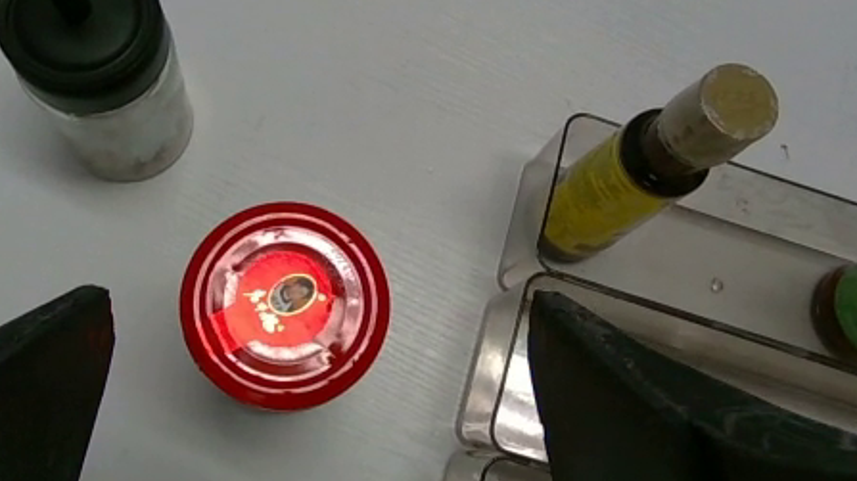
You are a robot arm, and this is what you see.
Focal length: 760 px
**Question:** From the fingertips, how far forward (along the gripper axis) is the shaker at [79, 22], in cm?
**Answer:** 14.9 cm.

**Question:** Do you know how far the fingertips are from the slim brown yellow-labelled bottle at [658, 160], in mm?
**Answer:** 178 mm.

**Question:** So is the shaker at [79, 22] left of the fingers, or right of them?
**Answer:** Left.

